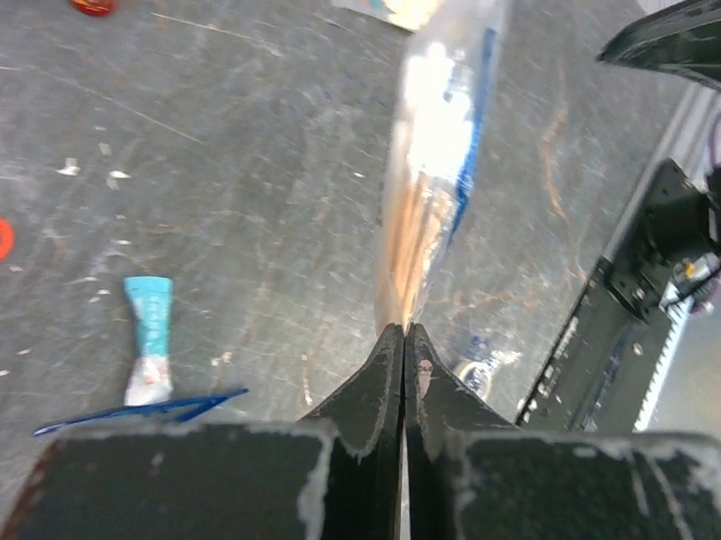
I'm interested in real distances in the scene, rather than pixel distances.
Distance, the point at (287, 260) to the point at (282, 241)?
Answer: 1.4cm
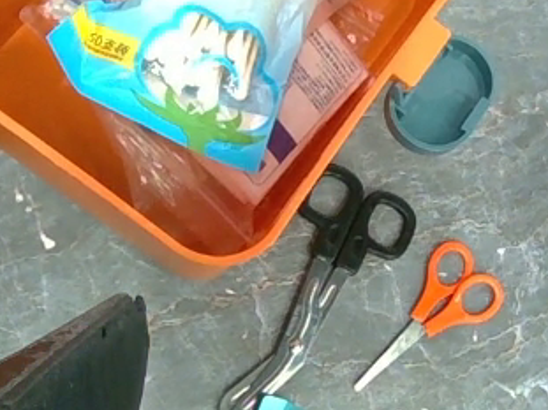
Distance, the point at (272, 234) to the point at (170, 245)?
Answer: 3.2cm
